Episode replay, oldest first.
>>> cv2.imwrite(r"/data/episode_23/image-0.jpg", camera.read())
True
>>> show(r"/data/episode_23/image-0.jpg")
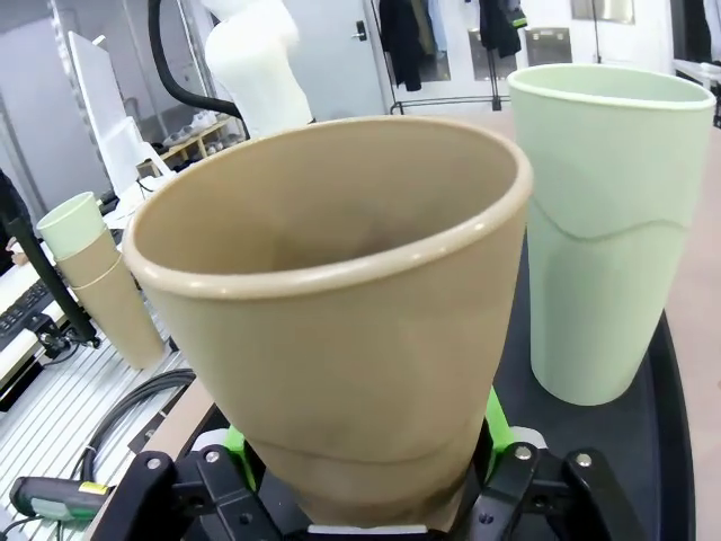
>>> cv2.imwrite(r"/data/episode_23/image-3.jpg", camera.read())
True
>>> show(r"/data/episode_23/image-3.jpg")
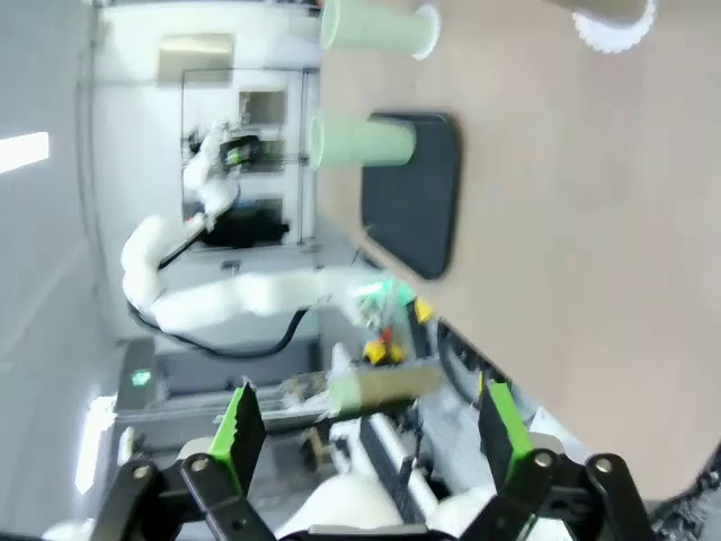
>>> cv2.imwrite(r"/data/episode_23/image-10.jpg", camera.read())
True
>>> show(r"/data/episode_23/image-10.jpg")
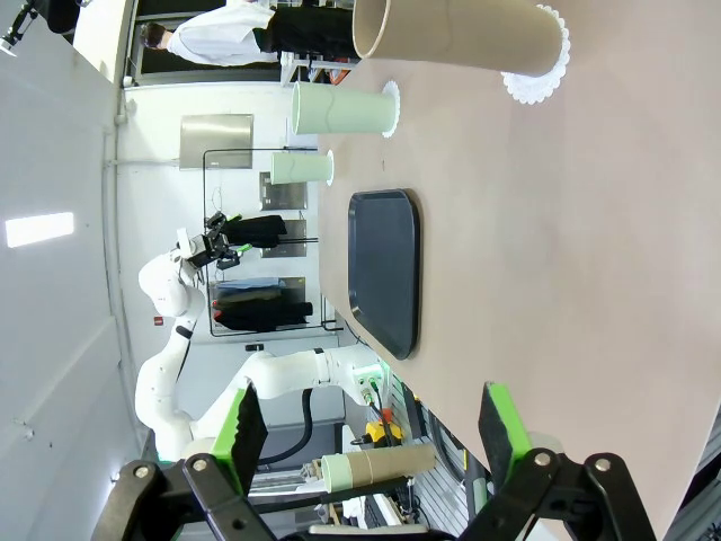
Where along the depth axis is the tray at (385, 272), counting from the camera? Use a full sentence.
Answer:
From the viewpoint of this photo, the tray at (385, 272) is 70.3 cm away.
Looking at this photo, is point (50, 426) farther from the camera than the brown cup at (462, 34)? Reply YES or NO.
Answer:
YES
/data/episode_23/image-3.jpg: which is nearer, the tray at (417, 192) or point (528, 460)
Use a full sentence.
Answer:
Comparing the tray at (417, 192) with point (528, 460), the nearer to the camera is point (528, 460).
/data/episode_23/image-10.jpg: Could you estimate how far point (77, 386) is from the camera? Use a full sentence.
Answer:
From the look of it, point (77, 386) is 268.0 cm from the camera.
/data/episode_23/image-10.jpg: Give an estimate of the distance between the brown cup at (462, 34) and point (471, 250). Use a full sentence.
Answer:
The straight-line distance between the brown cup at (462, 34) and point (471, 250) is 24.9 cm.
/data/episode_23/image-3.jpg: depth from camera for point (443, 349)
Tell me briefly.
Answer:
In camera coordinates, point (443, 349) has a depth of 88.5 cm.
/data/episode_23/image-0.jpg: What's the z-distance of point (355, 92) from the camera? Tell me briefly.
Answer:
The camera is separated from point (355, 92) by 386.2 cm.
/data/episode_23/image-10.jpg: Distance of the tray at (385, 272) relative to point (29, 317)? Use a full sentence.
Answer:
The tray at (385, 272) lies at a distance from point (29, 317) of about 260.2 cm.
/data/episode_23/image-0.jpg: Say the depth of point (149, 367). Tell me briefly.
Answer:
The distance from the camera to point (149, 367) is 52.5 cm.
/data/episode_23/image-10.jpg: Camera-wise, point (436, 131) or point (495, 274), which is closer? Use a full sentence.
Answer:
From the camera's viewpoint, the closer of point (436, 131) and point (495, 274) is point (495, 274).
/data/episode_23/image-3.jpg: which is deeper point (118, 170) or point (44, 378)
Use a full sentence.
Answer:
Of point (118, 170) and point (44, 378), the one with the larger depth is point (118, 170).
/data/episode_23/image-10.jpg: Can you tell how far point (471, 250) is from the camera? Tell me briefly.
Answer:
Measured from the camera, point (471, 250) is 44.5 cm away.
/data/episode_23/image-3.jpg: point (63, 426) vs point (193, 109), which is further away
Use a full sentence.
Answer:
Between point (63, 426) and point (193, 109), the object deeper in the scene is point (193, 109).
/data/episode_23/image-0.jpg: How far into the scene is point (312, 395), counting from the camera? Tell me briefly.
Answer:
In camera coordinates, point (312, 395) has a depth of 6.6 cm.
